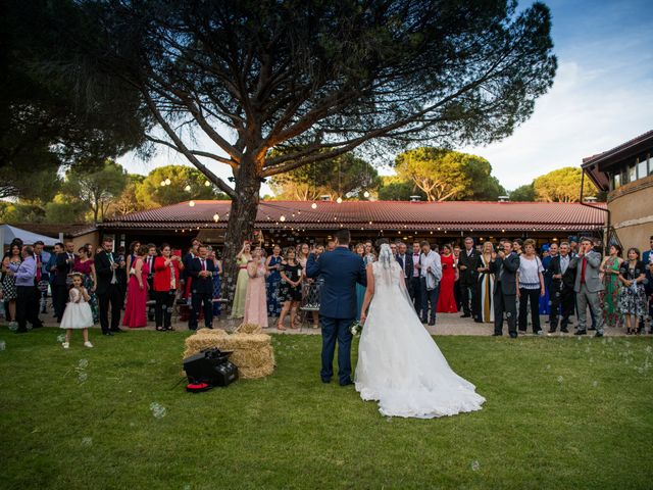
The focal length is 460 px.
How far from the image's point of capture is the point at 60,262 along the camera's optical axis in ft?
33.3

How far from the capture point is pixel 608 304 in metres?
10.6

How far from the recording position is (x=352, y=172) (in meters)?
17.1

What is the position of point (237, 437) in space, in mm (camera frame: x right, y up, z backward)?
(-739, -1592, -3836)

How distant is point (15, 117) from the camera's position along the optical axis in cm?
1410

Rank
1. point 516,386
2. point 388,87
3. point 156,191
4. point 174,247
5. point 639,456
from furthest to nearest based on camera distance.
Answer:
point 156,191 → point 174,247 → point 388,87 → point 516,386 → point 639,456

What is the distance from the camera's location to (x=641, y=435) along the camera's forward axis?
3.91 meters

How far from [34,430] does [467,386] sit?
424 cm

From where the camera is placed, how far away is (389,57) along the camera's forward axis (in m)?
10.4

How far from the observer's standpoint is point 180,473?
3.18 meters

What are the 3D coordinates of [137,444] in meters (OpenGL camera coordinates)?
(-1.49, -1.57, -3.66)

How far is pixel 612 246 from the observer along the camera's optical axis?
977cm

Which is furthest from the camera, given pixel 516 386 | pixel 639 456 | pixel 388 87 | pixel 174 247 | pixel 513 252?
pixel 174 247

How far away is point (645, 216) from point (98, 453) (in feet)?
54.6

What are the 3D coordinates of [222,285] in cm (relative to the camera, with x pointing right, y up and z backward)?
(-272, -106, -1218)

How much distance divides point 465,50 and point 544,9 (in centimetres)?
216

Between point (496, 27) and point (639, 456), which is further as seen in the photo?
point (496, 27)

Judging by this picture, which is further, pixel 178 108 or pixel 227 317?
pixel 178 108

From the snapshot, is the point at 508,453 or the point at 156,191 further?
the point at 156,191

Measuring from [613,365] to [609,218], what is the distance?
1356 centimetres

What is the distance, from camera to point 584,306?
9211mm

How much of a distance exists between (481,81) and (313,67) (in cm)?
454

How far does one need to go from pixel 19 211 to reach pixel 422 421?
52309mm
